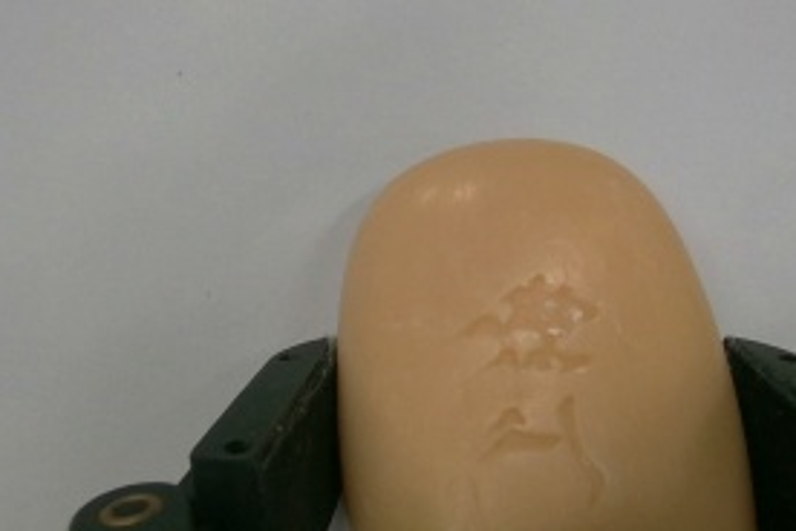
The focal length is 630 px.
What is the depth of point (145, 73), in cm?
13.3
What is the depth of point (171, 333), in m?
0.114
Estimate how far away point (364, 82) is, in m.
0.132
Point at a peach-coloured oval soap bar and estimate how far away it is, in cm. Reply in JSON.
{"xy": [552, 500], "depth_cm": 7.2}
